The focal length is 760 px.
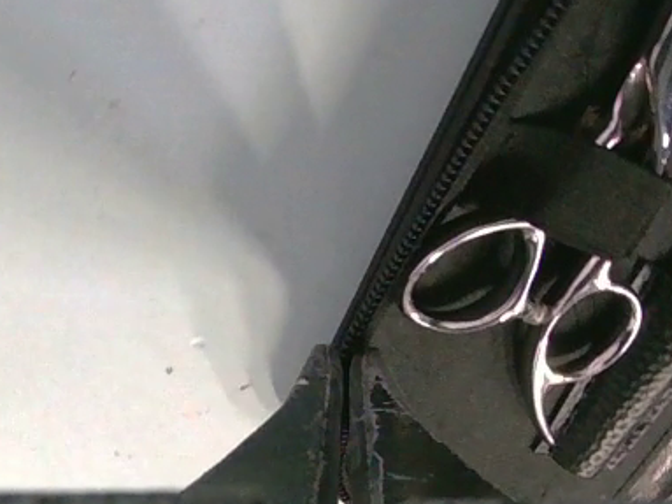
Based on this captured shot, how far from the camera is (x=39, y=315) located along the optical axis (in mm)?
158

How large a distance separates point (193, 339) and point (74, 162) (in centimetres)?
4.6

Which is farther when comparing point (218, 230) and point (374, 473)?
point (218, 230)

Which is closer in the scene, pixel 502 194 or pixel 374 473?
pixel 374 473

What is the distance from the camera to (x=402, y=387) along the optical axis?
16.2 cm

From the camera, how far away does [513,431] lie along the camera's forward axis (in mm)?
172

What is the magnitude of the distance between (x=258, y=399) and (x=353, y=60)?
0.263 feet

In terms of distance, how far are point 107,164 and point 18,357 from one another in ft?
0.163

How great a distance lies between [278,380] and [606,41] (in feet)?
0.323

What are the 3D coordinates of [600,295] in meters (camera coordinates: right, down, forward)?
(0.056, 0.009, 0.156)

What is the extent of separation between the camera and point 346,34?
13.7cm

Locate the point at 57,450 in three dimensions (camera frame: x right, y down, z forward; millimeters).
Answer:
(-64, 46, 175)

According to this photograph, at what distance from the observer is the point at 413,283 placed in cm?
14.8

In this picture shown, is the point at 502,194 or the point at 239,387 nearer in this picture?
the point at 502,194

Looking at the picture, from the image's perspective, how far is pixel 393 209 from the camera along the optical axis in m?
0.155

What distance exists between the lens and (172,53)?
0.136m

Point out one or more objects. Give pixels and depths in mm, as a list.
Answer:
- black elastic strap (581, 192): 135 mm

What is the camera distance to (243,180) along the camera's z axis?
0.486 feet
